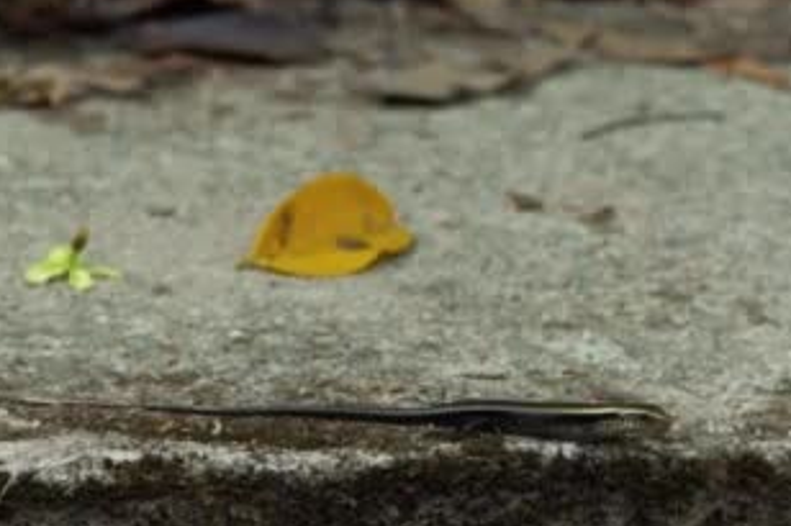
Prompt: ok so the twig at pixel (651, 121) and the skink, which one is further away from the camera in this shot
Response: the twig

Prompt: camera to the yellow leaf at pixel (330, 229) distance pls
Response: ~976 millimetres

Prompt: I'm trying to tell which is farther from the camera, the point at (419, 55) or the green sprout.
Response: the point at (419, 55)

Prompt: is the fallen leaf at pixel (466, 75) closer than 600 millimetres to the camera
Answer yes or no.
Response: no

